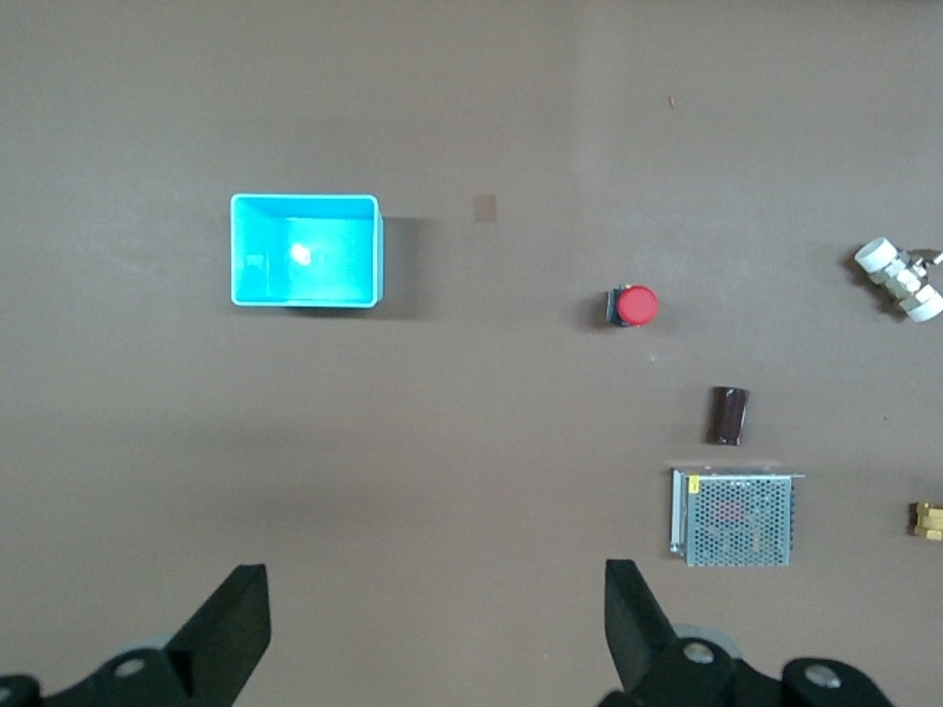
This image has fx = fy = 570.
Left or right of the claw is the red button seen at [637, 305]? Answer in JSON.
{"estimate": "right"}

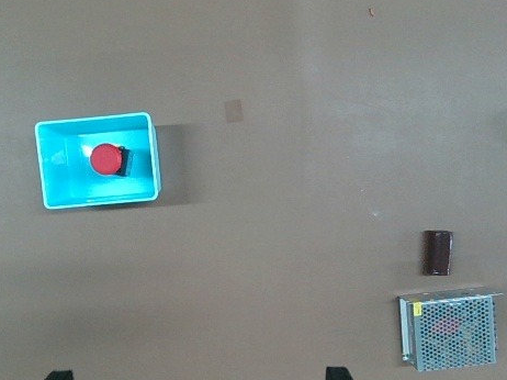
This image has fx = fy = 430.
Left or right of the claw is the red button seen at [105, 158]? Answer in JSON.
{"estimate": "left"}

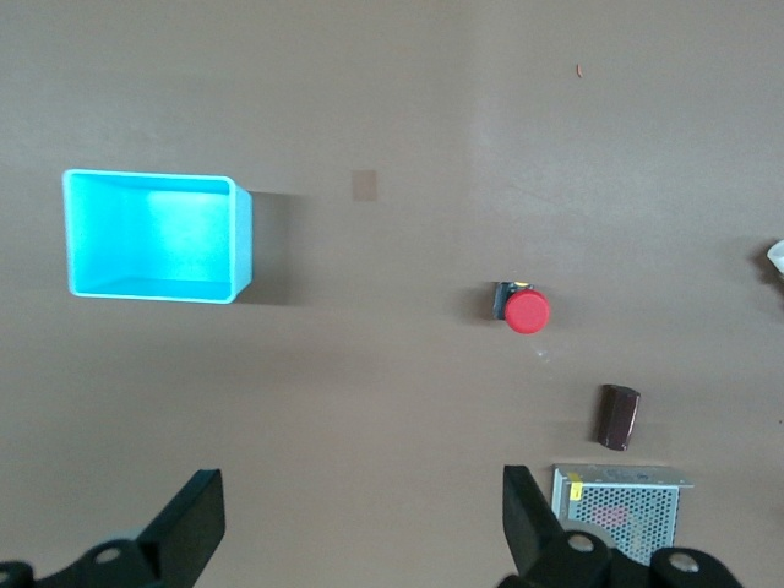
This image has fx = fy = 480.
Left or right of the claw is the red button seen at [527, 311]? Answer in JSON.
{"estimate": "right"}

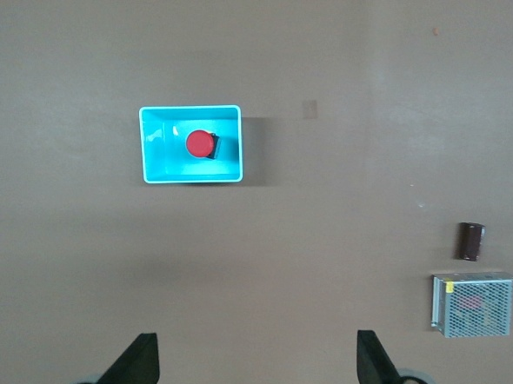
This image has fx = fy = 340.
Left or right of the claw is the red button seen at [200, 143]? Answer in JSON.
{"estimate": "left"}

